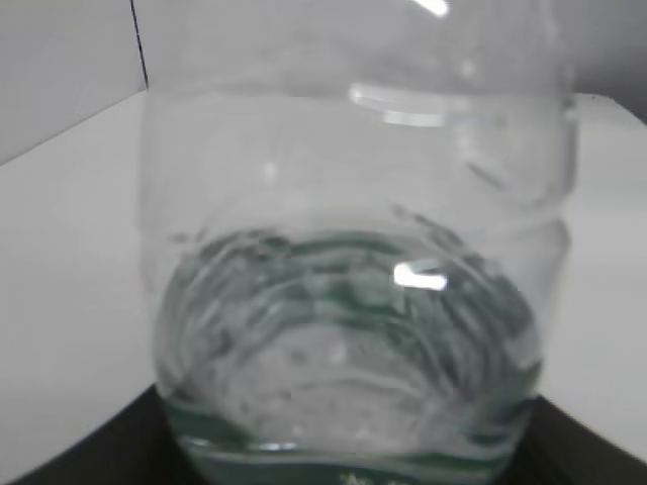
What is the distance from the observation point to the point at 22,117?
444mm

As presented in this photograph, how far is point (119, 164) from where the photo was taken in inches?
16.95

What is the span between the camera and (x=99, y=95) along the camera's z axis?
54.7cm

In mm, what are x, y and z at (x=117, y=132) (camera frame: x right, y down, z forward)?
(-205, -93, 500)

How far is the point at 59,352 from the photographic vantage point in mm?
236

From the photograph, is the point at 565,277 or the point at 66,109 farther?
the point at 66,109

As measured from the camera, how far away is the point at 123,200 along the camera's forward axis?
37.3 centimetres

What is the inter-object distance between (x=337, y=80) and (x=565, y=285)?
294 millimetres

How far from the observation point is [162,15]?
0.600m

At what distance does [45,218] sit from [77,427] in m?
0.197

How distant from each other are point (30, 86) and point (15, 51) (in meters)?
0.032

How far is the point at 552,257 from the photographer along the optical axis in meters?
0.293

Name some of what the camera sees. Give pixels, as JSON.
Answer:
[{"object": "bottle", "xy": [354, 263]}]

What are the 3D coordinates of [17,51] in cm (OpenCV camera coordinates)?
(-26.4, -15.1, 43.2)

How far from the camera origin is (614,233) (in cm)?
32.0

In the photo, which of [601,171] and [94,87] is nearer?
[601,171]

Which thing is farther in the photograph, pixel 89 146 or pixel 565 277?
pixel 89 146

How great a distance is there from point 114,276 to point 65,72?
0.989 feet
